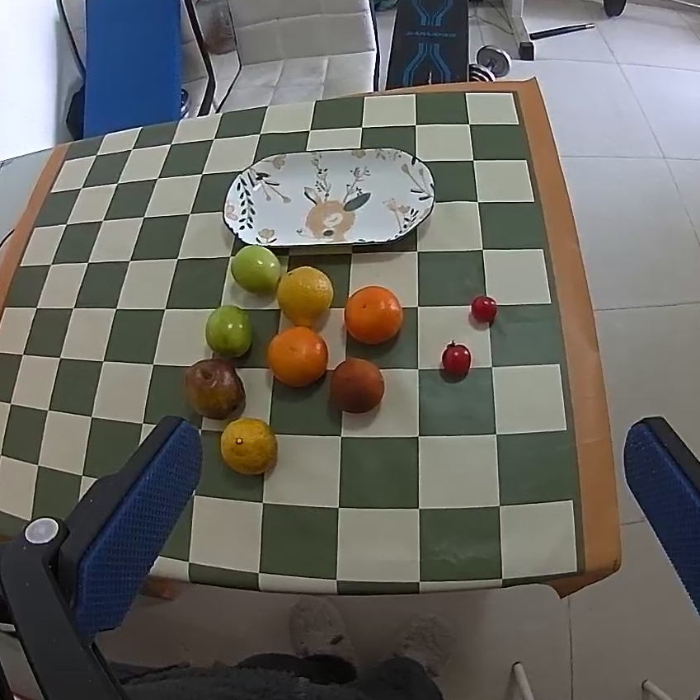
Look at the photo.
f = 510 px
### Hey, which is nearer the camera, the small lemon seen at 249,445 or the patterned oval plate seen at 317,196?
The small lemon

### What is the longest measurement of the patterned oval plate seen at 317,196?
Around 27.4 centimeters

